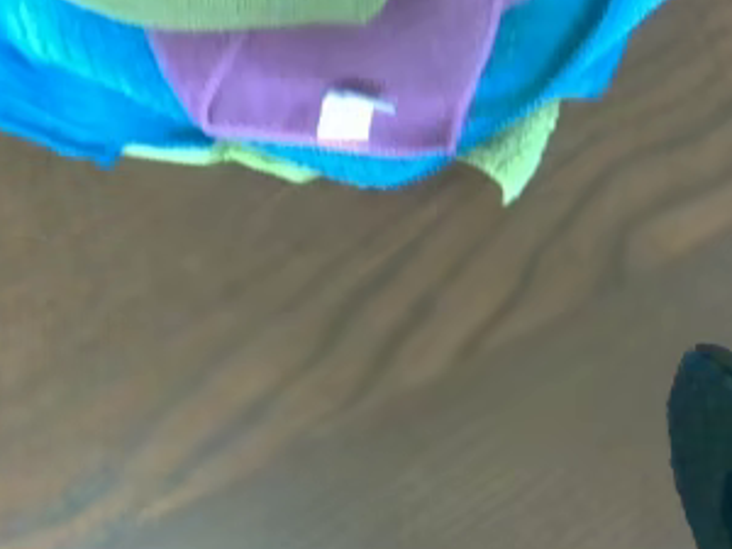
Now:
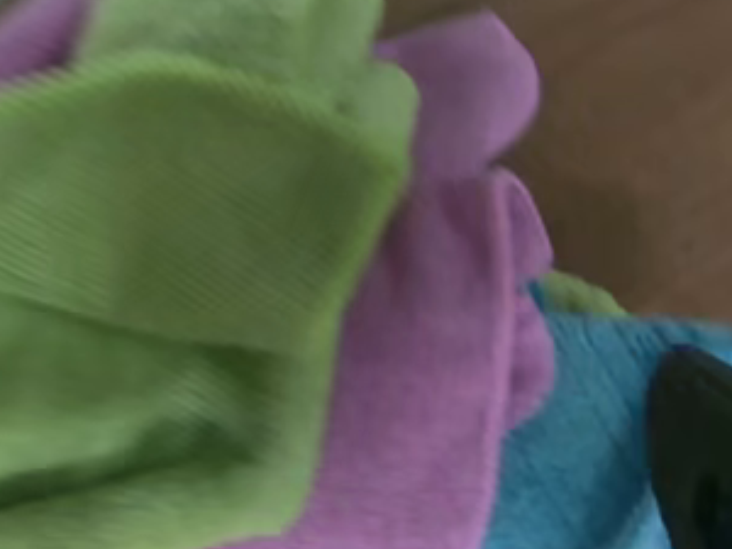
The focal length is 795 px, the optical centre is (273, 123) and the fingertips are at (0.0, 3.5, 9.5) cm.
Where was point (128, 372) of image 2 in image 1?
out of view
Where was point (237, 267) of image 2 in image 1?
out of view
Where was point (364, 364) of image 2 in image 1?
out of view
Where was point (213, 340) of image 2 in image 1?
out of view
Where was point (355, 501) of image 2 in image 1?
[408, 25]
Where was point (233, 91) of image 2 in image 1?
out of view
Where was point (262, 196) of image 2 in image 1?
out of view
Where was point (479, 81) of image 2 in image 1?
out of view
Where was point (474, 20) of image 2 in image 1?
out of view
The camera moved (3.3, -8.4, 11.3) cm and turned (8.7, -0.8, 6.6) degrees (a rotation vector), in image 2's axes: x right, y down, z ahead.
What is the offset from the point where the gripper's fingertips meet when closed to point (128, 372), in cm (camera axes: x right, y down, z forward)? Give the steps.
Same point in image 1: out of view, so can't triangulate
Depth by eye ≈ 16.1 cm
Right of the camera = (x - centre x) · depth / focal length = (128 - 273) · 16.1 / 795 = -2.9 cm
Down from the camera = (y - centre y) · depth / focal length = (372 - 123) · 16.1 / 795 = 5.0 cm
Offset = (right, down, depth) - fingertips = (-2.9, 5.0, 16.1) - (0.0, 3.5, 9.5) = (-2.9, 1.5, 6.6) cm
Between the fingers? no
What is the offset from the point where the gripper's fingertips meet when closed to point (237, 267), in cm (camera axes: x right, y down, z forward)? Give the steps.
Same point in image 1: out of view, so can't triangulate
Depth by eye ≈ 15.4 cm
Right of the camera = (x - centre x) · depth / focal length = (237 - 273) · 15.4 / 795 = -0.7 cm
Down from the camera = (y - centre y) · depth / focal length = (267 - 123) · 15.4 / 795 = 2.8 cm
Offset = (right, down, depth) - fingertips = (-0.7, 2.8, 15.4) - (0.0, 3.5, 9.5) = (-0.7, -0.7, 5.9) cm
Between the fingers? no
